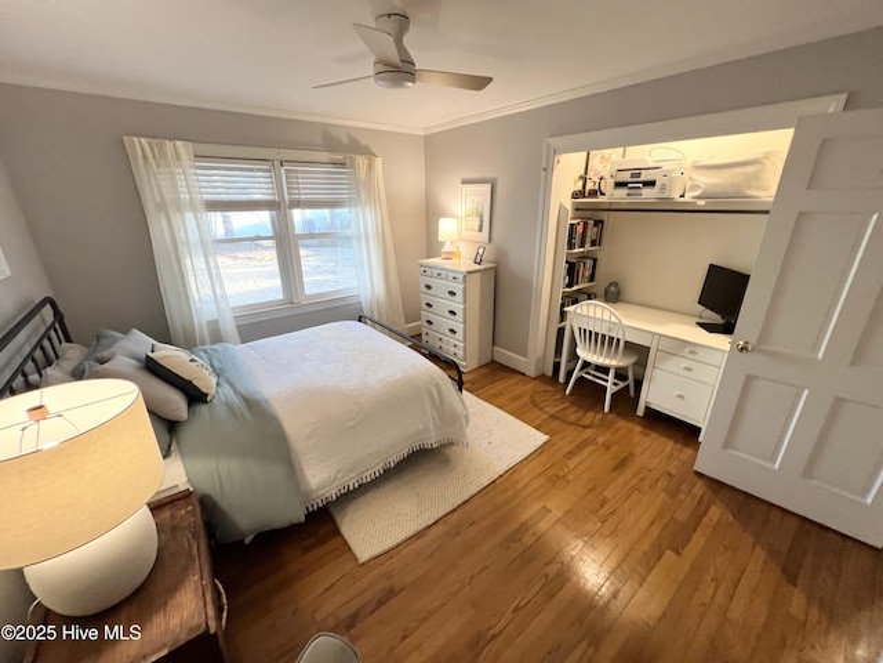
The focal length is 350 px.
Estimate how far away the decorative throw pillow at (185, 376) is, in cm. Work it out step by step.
Opposite edges: (151, 349), (216, 394)
True size: about 37.8 cm
Size in pixels = sqrt((216 - 151)^2 + (394 - 349)^2) = 79 px
Distance = focal length * true size / size in pixels = 350 * 37.8 / 79 = 167.5 cm
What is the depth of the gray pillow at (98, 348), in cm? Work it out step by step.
Opposite edges: (114, 330), (72, 376)
True size: about 30.6 cm
Size in pixels = sqrt((114 - 72)^2 + (376 - 330)^2) = 62 px
Distance = focal length * true size / size in pixels = 350 * 30.6 / 62 = 172.7 cm
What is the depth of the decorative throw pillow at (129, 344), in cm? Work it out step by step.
Opposite edges: (101, 363), (143, 333)
True size: about 26.1 cm
Size in pixels = sqrt((143 - 101)^2 + (363 - 333)^2) = 52 px
Distance = focal length * true size / size in pixels = 350 * 26.1 / 52 = 175.7 cm
